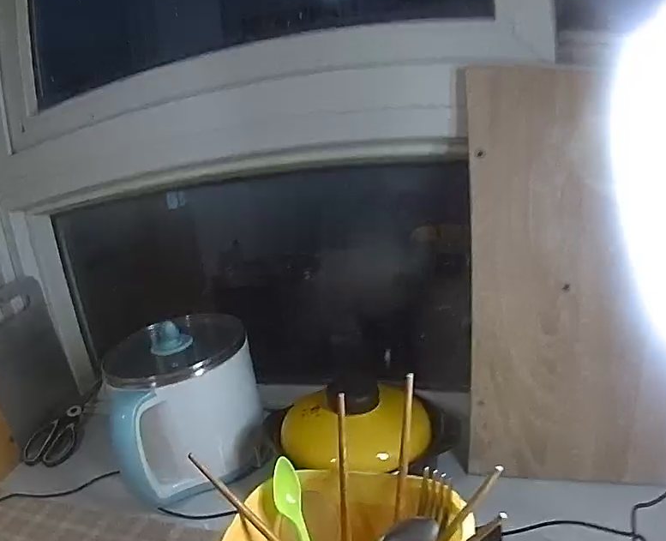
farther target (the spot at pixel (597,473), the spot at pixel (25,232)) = spot at pixel (25,232)
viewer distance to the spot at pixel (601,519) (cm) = 42
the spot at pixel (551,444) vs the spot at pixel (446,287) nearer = spot at pixel (551,444)
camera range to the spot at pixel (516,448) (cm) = 50
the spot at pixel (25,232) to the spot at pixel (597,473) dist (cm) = 82
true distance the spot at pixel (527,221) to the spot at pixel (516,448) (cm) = 23
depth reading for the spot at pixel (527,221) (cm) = 47
